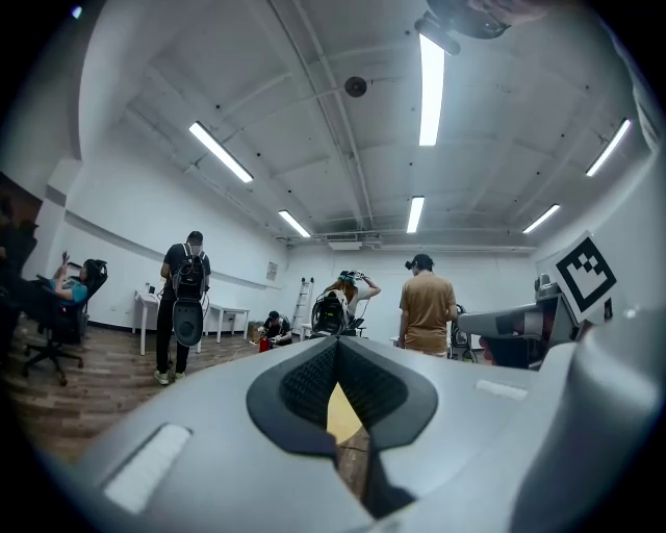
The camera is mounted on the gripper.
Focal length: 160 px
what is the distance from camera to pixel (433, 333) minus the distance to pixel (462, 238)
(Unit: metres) Looks like -7.60 m.
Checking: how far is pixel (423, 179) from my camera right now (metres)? Depth: 7.22 m.
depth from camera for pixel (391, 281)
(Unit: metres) Around 11.31 m.
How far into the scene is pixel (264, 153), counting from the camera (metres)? Roughly 5.80 m from the viewpoint.
